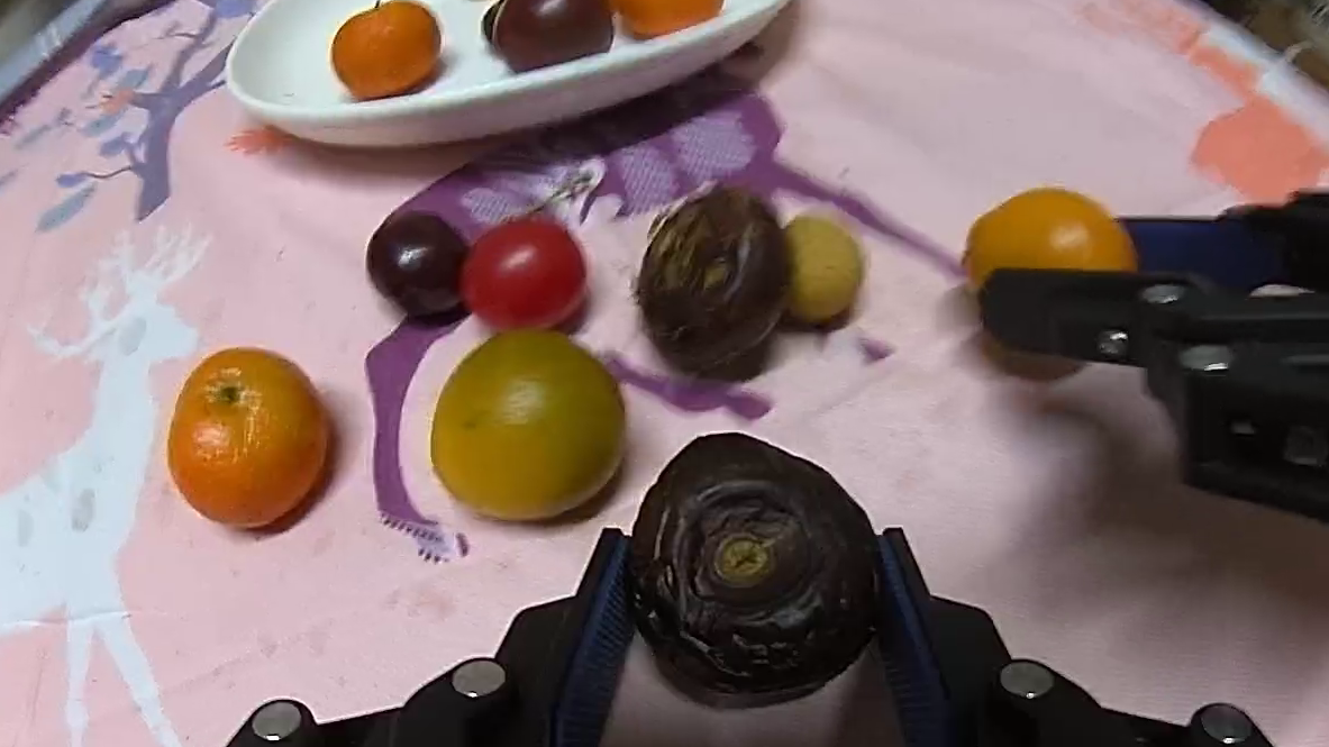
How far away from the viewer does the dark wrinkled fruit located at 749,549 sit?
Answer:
0.102 m.
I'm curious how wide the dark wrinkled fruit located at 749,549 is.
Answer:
0.038 m.
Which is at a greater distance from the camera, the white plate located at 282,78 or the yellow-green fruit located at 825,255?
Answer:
The white plate.
